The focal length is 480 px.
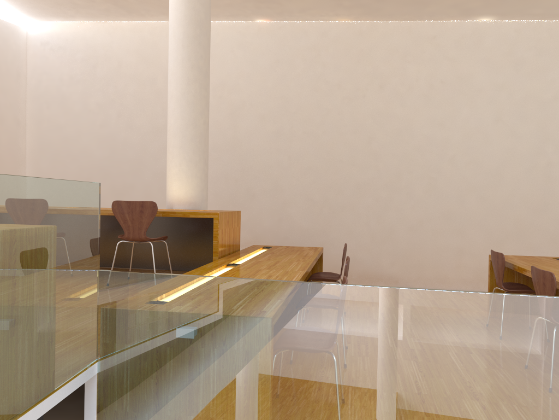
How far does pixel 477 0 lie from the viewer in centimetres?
554

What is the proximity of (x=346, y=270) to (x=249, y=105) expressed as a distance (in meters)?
3.88

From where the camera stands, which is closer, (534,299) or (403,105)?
(534,299)

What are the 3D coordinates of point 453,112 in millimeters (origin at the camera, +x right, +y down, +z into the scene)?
(2202, -1230, 6113)

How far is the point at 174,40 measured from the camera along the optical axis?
16.0 ft

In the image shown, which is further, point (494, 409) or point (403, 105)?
point (403, 105)

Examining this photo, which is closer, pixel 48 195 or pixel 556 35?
pixel 48 195

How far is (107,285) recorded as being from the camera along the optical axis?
2.07 metres

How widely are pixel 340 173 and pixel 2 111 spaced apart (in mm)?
4643

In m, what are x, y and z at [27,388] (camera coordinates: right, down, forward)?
(-0.83, 0.58, 1.59)

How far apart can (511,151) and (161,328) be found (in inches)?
212

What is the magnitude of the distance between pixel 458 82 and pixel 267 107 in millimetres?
2452

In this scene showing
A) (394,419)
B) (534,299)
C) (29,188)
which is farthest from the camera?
(394,419)

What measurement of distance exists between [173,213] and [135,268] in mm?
1162

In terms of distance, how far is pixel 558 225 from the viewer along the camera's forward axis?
5.94m

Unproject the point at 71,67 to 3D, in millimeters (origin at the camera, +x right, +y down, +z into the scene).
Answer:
(-2968, -2032, 6918)

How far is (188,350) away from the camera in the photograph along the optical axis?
1.99m

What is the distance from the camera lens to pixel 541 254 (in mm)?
5977

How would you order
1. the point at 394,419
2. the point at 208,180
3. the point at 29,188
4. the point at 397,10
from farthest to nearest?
the point at 208,180 > the point at 397,10 > the point at 394,419 > the point at 29,188

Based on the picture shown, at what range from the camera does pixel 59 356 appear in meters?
1.79

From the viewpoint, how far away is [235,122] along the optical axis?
6.56m

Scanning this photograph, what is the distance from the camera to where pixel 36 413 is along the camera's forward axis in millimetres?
1641

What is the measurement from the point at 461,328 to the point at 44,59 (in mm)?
7104
